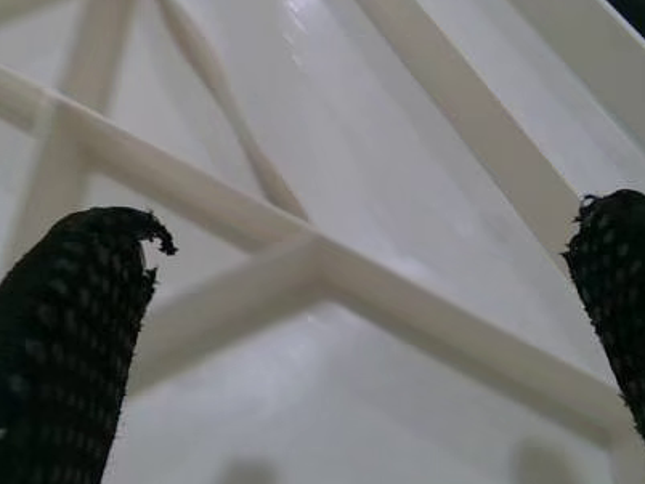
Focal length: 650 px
[request] Okay, the point at x=454, y=422 versus the point at x=589, y=250: which one's closer to the camera? Tell me briefly.
[reply] The point at x=589, y=250 is closest.
[request] Distance to the point at x=470, y=93 exceeds distance to the point at x=356, y=379 by how much? Tell me briefly.
[reply] 27 mm farther.
[request] Which is closer: the point at x=217, y=237, the point at x=92, y=271? Tell me briefly.
[reply] That would be the point at x=92, y=271.
[request] Checking: how far is the point at x=313, y=77 from my camera right now? Tell me briefly.
[reply] I'd estimate 216 mm.
[request] Determine the distance from the point at x=470, y=93 to the point at x=589, y=250. Tell me briefly.
[reply] approx 118 mm
